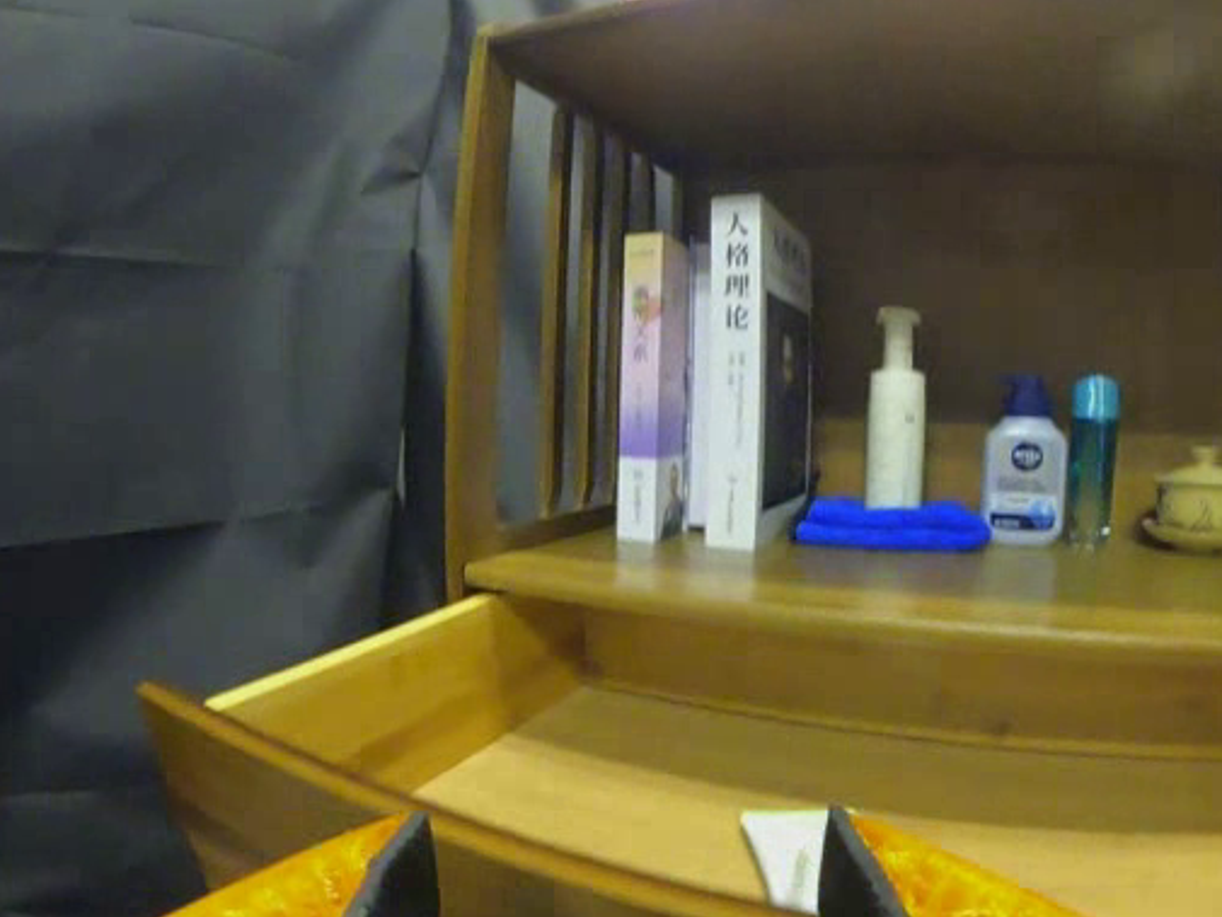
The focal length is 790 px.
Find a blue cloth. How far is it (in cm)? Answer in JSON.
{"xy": [891, 526], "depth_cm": 51.6}
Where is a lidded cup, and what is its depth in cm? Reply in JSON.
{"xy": [1203, 504], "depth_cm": 47.0}
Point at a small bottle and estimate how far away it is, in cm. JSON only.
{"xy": [1022, 465], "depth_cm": 52.0}
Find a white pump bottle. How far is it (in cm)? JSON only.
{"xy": [896, 410], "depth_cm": 56.7}
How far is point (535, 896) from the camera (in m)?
0.18
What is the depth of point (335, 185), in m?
0.93
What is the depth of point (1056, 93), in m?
0.43
